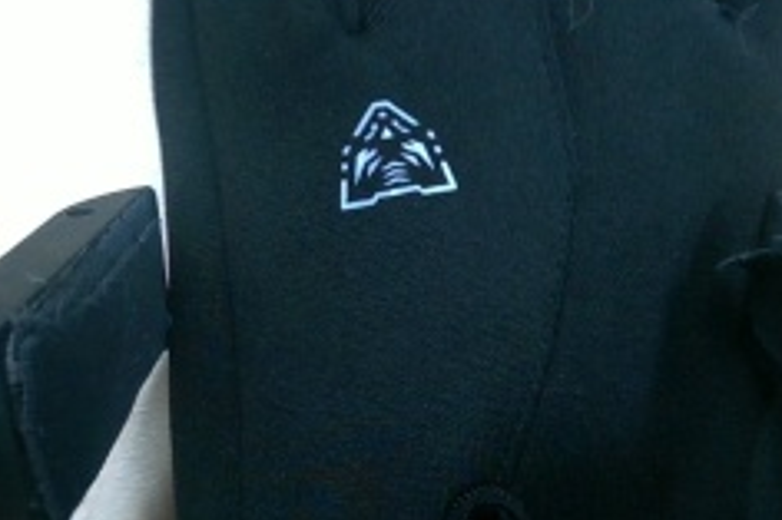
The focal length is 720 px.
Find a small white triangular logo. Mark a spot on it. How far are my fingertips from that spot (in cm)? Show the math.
Where the fingertips would meet: at (472, 254), depth ~ 11.2 cm
Small white triangular logo: at (395, 167), depth ~ 10.4 cm
Forward = object depth - fingertip depth = 10.4 - 11.2 = -0.8 cm
Right of the fingertips ~ -1.2 cm
Down from the fingertips ~ -1.3 cm
Distance = sqrt(forward**2 + right**2 + down**2) = sqrt((-0.8)**2 + (-1.2)**2 + (-1.3)**2) = 1.9 cm
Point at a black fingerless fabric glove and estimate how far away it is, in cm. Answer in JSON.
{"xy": [492, 74], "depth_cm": 11.2}
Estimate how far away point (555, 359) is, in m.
0.099
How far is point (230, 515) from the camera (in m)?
0.089
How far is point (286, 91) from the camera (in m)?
0.106
